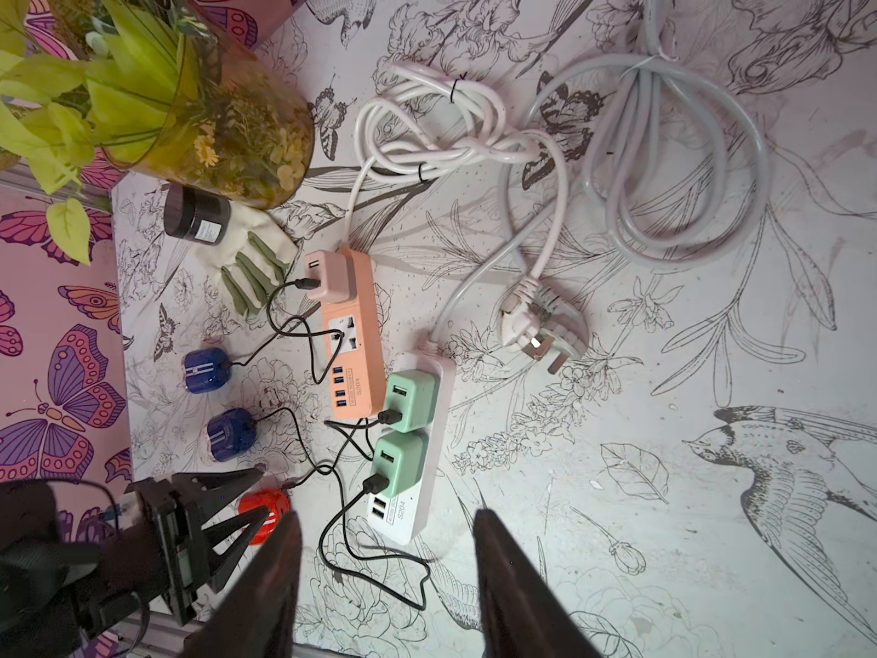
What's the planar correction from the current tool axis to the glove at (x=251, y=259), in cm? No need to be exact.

left by 18 centimetres and down by 6 centimetres

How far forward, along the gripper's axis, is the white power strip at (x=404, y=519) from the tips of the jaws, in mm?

159 millimetres

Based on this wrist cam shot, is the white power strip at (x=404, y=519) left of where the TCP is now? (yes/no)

no

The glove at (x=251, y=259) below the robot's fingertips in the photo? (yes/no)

no

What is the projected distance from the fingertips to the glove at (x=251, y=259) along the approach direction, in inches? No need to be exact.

16 inches

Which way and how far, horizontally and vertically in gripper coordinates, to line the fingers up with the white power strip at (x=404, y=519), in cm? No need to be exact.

right by 1 centimetre, then down by 21 centimetres

